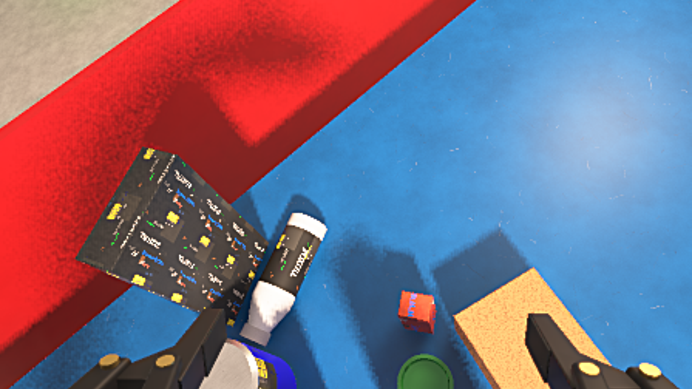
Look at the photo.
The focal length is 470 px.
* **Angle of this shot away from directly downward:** 29 deg
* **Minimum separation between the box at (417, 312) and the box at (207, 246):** 182 mm
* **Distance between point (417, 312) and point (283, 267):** 153 mm
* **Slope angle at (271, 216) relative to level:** 0 deg
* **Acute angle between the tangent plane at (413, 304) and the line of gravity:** 90 deg
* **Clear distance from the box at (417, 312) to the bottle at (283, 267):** 115 mm
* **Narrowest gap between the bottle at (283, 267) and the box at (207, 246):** 20 mm
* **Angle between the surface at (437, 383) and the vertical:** 89 deg
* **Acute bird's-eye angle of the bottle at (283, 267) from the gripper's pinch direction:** 68 deg
